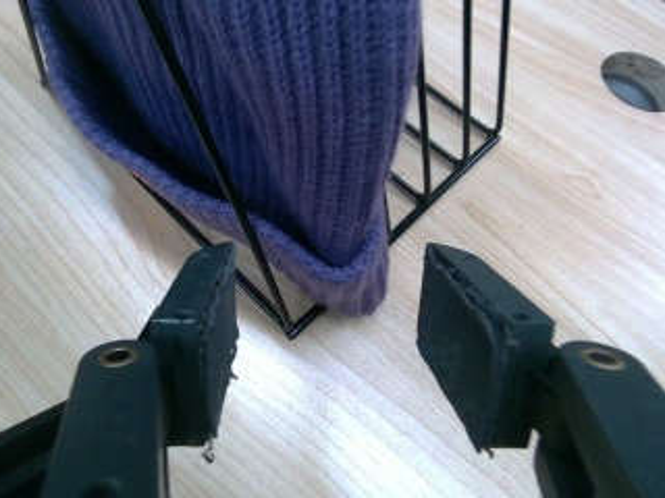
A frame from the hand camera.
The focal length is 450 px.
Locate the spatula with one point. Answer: no spatula in this image
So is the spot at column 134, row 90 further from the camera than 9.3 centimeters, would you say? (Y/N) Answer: Y
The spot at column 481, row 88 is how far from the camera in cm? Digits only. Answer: 27.0
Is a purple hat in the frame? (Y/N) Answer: Y
